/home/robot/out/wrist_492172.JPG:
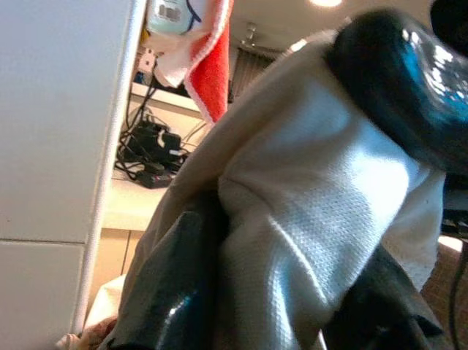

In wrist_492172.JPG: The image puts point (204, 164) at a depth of 9 centimeters.
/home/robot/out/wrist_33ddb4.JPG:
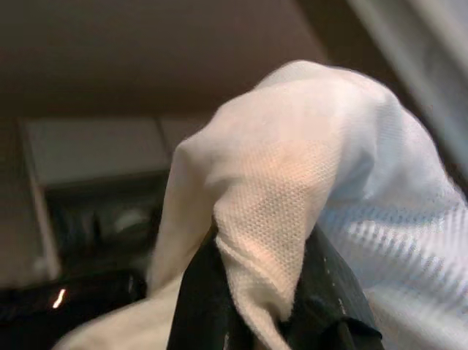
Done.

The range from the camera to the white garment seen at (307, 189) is 6 centimeters.
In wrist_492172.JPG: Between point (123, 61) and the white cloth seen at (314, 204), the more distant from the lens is point (123, 61).
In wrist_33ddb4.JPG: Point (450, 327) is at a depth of 9 centimeters.
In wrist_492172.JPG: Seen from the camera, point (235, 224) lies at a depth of 7 centimeters.
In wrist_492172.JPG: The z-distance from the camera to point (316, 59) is 7 centimeters.
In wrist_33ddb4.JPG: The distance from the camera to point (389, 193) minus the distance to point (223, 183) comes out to 3 centimeters.
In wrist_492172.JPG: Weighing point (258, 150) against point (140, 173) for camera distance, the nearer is point (258, 150).
